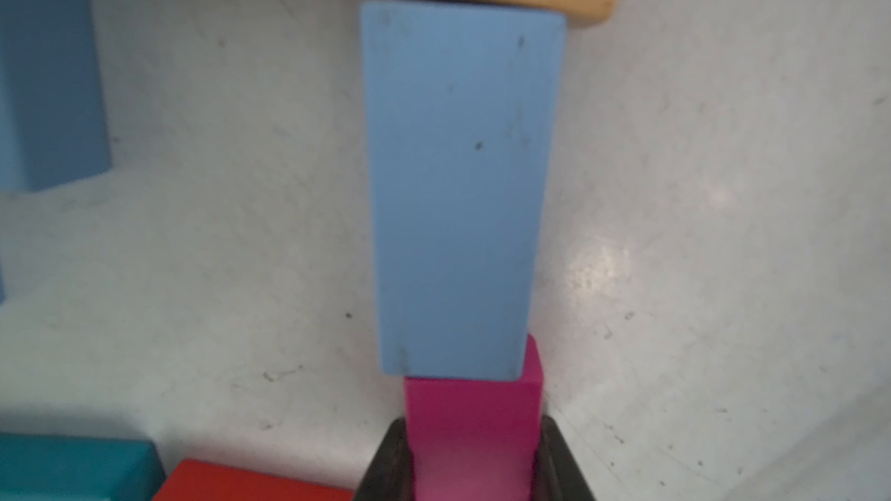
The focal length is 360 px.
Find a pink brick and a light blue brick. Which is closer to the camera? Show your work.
Pink brick: pixel (473, 446), depth ≈ 7.9 cm
Light blue brick: pixel (455, 189), depth ≈ 5.8 cm
Compare the depths: 5.8 < 7.9
Closer to the camera: light blue brick
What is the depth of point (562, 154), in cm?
7.2
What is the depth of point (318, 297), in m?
0.083
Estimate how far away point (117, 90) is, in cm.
6.6
